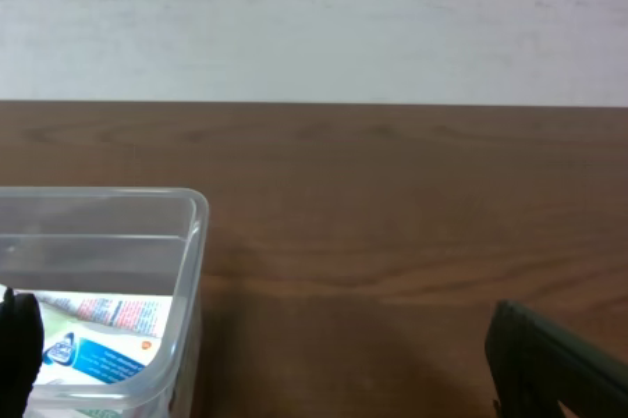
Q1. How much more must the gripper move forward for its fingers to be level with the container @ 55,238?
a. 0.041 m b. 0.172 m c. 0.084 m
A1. b. 0.172 m

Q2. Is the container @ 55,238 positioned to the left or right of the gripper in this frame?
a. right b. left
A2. b. left

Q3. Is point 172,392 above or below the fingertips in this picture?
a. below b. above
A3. a. below

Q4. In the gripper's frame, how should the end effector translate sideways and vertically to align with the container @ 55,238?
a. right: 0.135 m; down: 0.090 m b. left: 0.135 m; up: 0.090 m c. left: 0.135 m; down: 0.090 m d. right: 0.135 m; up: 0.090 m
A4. c. left: 0.135 m; down: 0.090 m

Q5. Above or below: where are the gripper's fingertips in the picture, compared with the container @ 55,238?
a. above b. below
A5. b. below

